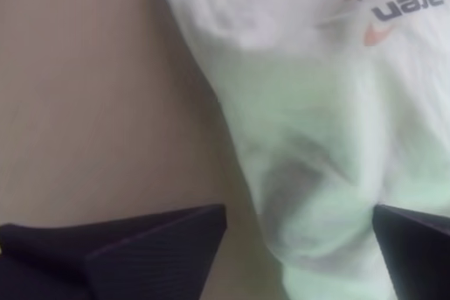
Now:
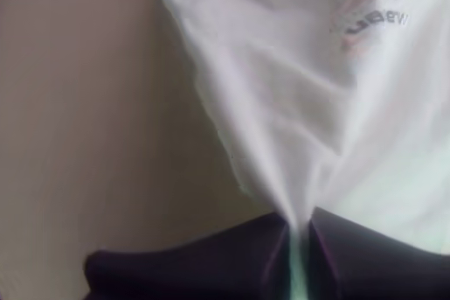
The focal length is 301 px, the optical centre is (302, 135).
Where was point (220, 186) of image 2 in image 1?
[228, 201]
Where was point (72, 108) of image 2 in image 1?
[57, 115]
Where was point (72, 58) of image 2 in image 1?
[55, 58]
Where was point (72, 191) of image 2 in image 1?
[61, 210]
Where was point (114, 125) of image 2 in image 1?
[101, 132]
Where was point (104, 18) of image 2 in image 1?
[89, 11]
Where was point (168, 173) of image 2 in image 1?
[165, 187]
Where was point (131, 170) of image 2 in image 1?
[123, 184]
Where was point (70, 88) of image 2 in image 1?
[53, 92]
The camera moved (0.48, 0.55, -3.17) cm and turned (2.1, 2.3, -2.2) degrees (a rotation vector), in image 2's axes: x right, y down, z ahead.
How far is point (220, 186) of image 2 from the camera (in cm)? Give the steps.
Match in image 1: (228, 201)
Lens distortion: small
Without the rotation = (228, 201) rotated by (-2.1, -2.3, 2.2) degrees = (212, 210)
Shift in y = 210 - 186 = 24 px
Pixels from centre = 210 - 135 = 75 px
Depth = (focal length × move down - pixels from centre × move ahead) / shift = (301 × 0.55 - 75 × (-3.17)) / 24 = (165.55 - (-237.75)) / 24 = 403.3 / 24 = 16.8 cm
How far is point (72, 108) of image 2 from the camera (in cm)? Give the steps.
Match in image 1: (57, 115)
Lens distortion: too large to triangulate
Depth ≈ 16.6 cm
